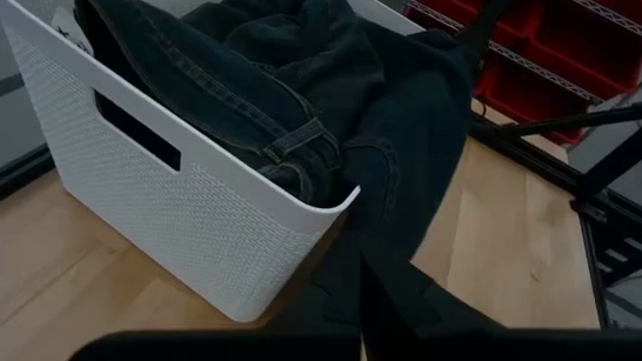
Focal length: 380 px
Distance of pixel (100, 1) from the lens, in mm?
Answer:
246
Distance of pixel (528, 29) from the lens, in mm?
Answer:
1883
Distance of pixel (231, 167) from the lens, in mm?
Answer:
227
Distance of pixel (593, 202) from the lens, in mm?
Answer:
787
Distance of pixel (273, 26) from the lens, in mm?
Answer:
368
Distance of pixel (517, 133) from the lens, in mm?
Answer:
785
